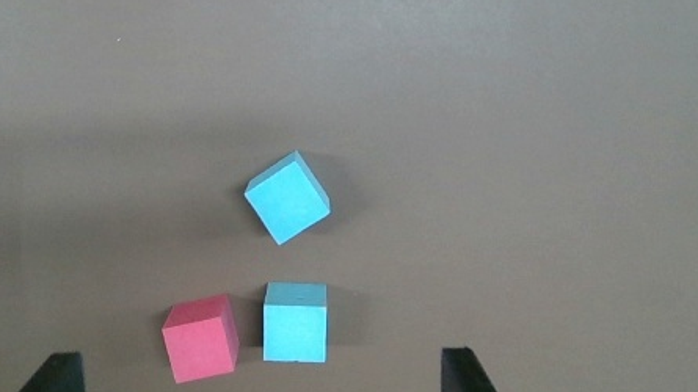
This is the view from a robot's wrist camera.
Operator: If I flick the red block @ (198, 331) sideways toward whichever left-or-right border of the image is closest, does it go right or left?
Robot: left
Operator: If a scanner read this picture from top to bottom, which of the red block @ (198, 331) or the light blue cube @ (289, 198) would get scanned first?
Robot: the light blue cube
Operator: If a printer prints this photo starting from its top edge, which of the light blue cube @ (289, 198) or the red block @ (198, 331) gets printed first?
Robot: the light blue cube
